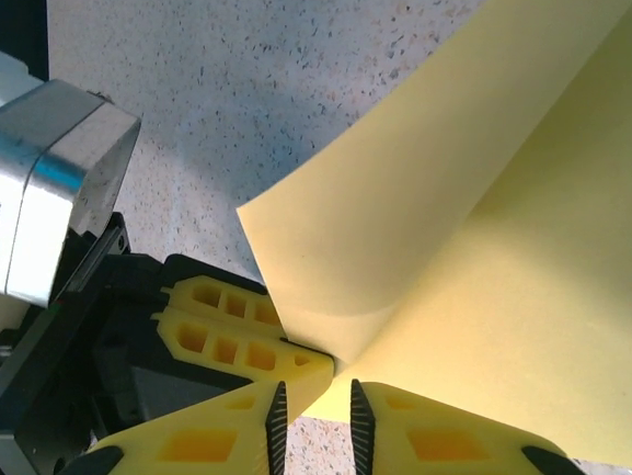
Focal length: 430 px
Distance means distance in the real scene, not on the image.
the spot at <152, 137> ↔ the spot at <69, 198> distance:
24.3 cm
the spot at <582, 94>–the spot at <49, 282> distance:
12.8 cm
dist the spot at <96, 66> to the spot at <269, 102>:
27.4 cm
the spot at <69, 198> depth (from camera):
8.6 cm
